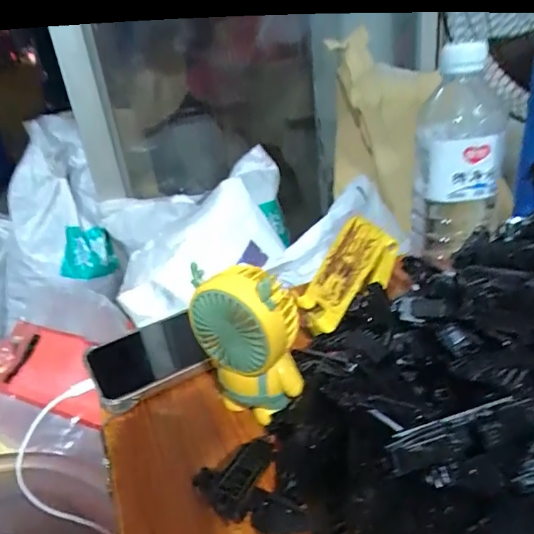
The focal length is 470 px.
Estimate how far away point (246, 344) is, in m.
0.292
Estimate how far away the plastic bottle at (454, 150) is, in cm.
37.6
